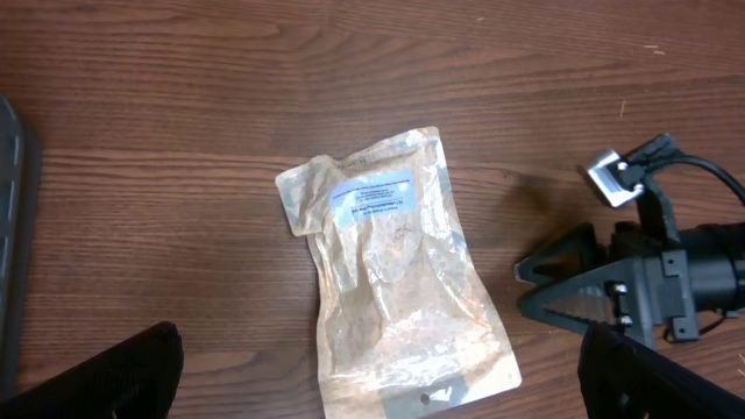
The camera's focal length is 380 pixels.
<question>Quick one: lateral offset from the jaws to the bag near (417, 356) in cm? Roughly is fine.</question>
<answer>3 centimeters right.</answer>
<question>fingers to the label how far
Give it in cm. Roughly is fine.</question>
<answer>About 22 centimeters.</answer>
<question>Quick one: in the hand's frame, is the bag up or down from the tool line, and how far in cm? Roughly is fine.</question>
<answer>16 centimeters down.</answer>
